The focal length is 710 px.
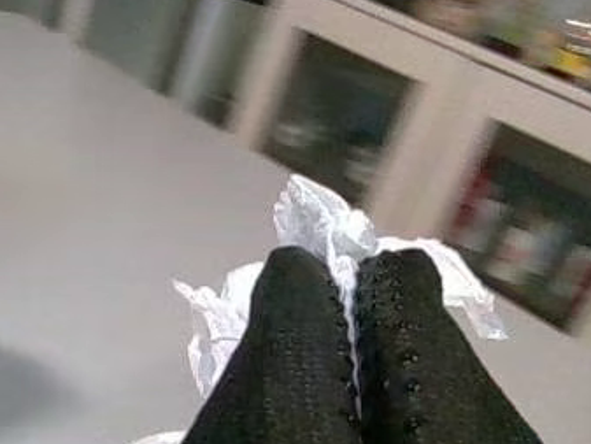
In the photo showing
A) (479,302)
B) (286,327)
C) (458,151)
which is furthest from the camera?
(458,151)

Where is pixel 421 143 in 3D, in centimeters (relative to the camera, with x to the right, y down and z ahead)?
(18.4, -11.5, 103.6)

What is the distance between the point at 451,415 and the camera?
0.065m

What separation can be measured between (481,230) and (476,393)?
1.040 metres

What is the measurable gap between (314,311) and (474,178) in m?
0.978

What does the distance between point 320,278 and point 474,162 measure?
3.128ft

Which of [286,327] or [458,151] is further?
[458,151]

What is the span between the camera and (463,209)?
105.1 centimetres

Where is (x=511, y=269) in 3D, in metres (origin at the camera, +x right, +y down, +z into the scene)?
(0.317, 0.070, 1.045)

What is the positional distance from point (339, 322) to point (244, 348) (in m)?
0.012

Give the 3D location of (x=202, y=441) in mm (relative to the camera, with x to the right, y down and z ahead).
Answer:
(-9, 20, 65)

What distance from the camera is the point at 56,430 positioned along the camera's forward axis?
0.922 ft

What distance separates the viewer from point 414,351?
0.236 ft

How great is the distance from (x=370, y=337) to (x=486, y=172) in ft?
3.250

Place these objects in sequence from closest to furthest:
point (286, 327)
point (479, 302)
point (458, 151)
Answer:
point (286, 327), point (479, 302), point (458, 151)

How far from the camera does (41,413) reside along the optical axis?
28.6cm

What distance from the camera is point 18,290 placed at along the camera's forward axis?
0.364 m

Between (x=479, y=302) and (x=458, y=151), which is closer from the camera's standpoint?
(x=479, y=302)

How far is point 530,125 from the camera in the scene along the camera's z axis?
95.4cm

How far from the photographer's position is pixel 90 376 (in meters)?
0.321

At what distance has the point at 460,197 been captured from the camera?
1029mm

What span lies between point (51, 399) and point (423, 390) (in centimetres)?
26.4

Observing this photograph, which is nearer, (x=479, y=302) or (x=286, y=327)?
(x=286, y=327)
